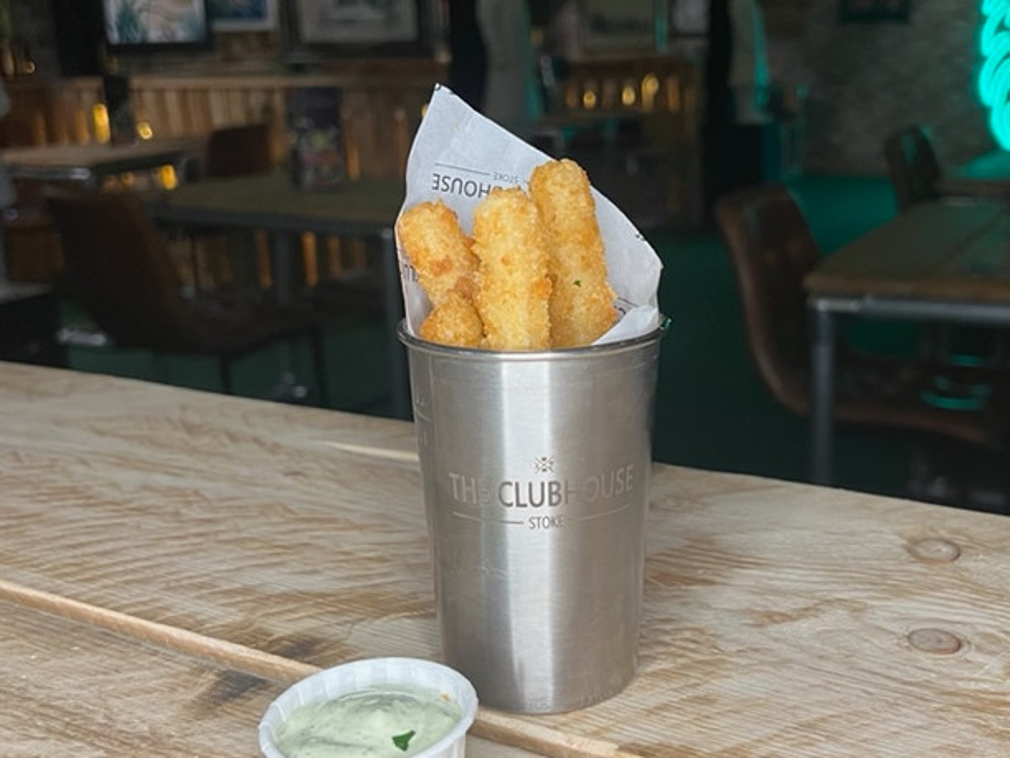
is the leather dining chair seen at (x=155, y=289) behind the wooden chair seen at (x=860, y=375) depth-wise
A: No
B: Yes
B
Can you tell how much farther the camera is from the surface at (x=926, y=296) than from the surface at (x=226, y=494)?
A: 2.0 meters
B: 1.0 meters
B
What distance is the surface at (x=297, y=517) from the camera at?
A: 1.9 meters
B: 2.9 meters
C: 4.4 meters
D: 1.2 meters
A
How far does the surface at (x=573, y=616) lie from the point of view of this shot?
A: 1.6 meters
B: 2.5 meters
A
